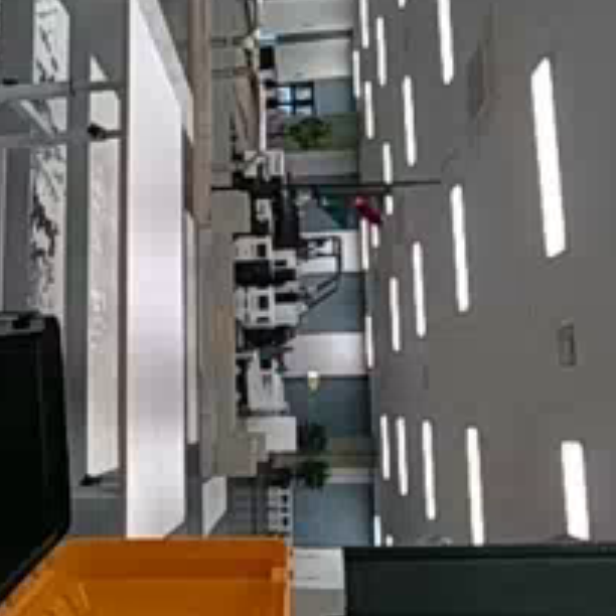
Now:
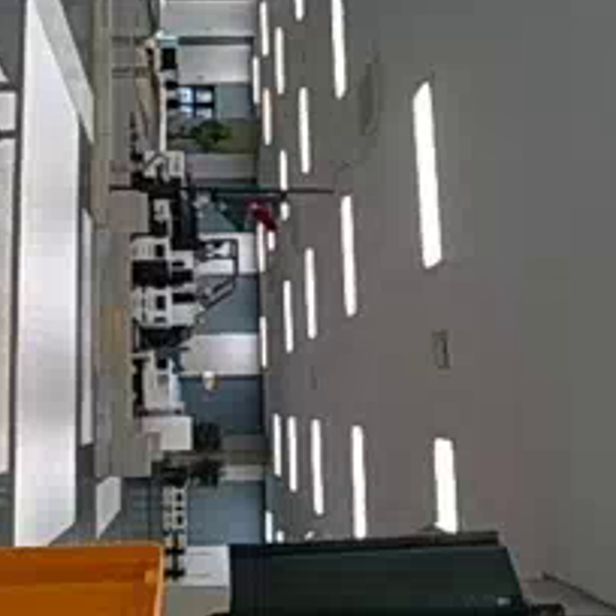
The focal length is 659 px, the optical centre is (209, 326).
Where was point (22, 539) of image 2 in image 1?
[136, 534]
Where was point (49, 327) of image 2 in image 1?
[156, 328]
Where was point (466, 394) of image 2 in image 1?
[598, 392]
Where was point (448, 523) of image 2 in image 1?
[580, 533]
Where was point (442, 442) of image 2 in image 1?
[570, 445]
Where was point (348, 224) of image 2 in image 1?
[459, 216]
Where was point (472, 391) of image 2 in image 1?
[605, 389]
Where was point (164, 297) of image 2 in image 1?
[267, 297]
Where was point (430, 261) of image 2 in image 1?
[552, 250]
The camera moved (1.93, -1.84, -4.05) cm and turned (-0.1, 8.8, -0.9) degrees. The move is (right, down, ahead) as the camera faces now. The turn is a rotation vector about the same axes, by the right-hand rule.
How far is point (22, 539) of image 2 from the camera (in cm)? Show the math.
Match in image 1: (136, 534)
Lens distortion: small
Corrected for the turn = (136, 534) rotated by (0.1, -8.8, 0.9) degrees = (28, 537)
Shift in x = 28 - 22 = 6 px, too small to triangulate
Depth ≈ 128.4 cm
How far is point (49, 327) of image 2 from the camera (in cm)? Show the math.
Match in image 1: (156, 328)
Lens distortion: small
Corrected for the turn = (156, 328) rotated by (0.1, -8.8, 0.9) degrees = (52, 325)
Shift in x = 52 - 49 = 3 px, too small to triangulate
Depth ≈ 155.4 cm
